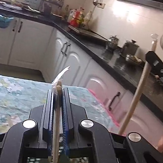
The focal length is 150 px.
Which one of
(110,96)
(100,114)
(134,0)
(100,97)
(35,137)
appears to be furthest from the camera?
(134,0)

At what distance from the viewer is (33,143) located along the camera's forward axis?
0.07 m

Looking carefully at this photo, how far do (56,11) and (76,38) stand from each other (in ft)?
3.28

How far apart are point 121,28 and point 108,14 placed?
32.8cm

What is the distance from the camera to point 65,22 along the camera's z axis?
1.83m

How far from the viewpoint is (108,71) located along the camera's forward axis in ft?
2.94

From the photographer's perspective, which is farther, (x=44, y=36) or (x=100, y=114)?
(x=44, y=36)

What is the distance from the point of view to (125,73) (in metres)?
0.85

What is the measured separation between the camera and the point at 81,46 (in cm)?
113.7

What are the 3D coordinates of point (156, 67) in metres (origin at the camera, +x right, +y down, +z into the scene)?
(0.112, -0.016, 0.206)

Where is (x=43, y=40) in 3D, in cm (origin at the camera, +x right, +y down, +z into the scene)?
(-43.4, -47.3, 165.8)

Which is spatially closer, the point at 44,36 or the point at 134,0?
the point at 134,0

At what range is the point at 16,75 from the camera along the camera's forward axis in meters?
1.57

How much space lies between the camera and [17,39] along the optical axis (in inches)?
59.54

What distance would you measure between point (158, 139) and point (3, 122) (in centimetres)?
62.6

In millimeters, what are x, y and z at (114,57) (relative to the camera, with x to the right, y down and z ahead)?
(262, -181, 1160)

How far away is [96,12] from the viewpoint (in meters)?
1.92

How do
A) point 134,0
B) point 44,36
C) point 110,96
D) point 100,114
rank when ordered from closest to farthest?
point 100,114
point 110,96
point 134,0
point 44,36

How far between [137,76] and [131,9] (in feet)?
2.98

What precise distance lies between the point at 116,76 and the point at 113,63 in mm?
162

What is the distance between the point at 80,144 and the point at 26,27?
163.9 cm

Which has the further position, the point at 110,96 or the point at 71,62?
the point at 71,62

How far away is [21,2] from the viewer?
173.8cm
